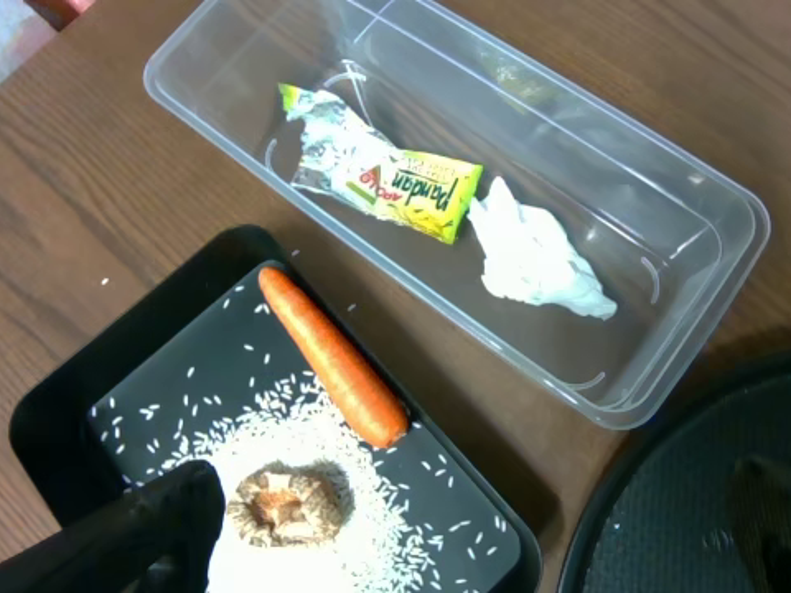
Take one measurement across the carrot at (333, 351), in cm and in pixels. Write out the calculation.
Physical size: about 2.6 cm
Opposite edges: (313, 367), (347, 341)
Apparent size = sqrt((347 - 313)^2 + (367 - 341)^2) = 43 px
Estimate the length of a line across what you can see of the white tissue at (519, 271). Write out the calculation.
Physical size: about 5.6 cm
Opposite edges: (491, 292), (566, 238)
Apparent size = sqrt((566 - 491)^2 + (292 - 238)^2) = 92 px
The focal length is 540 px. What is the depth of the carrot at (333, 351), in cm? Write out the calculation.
Distance from the camera = focal length * physical size / apparent size = 540 * 2.6 / 43 = 32.7 cm
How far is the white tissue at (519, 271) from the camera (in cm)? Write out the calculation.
Distance from the camera = focal length * physical size / apparent size = 540 * 5.6 / 92 = 32.9 cm
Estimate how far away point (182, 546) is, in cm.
8.3
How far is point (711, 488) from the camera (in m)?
0.308
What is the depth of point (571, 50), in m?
0.394
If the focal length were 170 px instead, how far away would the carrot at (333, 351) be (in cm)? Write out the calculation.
Distance from the camera = focal length * physical size / apparent size = 170 * 2.6 / 43 = 10.3 cm
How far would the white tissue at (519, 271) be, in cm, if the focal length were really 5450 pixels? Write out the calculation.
Distance from the camera = focal length * physical size / apparent size = 5450 * 5.6 / 92 = 331.7 cm
